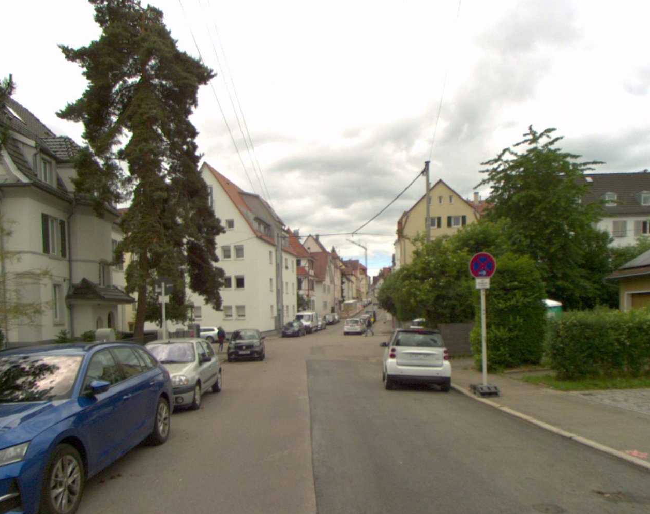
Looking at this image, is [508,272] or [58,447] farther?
[508,272]

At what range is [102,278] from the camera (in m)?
25.3

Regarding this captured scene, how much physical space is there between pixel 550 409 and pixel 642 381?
12.7ft

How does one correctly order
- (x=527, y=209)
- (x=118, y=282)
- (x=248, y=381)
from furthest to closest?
(x=118, y=282)
(x=527, y=209)
(x=248, y=381)

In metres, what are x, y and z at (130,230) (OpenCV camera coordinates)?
(-8.75, -1.09, 21.12)

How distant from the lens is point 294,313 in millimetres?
57627

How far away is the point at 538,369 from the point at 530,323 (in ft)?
4.49

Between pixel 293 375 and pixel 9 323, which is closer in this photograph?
pixel 9 323

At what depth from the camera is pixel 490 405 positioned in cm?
943

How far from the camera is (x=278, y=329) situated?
50381 mm

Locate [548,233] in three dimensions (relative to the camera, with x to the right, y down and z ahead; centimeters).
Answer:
(1212, -113, 2682)

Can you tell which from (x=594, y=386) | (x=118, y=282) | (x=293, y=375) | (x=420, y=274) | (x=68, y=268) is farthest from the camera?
(x=118, y=282)

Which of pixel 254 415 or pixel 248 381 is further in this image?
pixel 248 381

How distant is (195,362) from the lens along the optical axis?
957 centimetres

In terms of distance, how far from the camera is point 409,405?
30.6 feet

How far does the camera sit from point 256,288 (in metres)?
44.2

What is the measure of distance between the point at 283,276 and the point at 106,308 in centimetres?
2910

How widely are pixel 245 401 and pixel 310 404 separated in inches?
66.1

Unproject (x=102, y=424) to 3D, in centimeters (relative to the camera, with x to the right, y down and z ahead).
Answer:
(-223, 166, 440)

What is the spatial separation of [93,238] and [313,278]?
48.6m

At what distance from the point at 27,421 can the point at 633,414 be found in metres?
9.07

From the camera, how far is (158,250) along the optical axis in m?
21.1

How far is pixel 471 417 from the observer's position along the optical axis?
814 centimetres
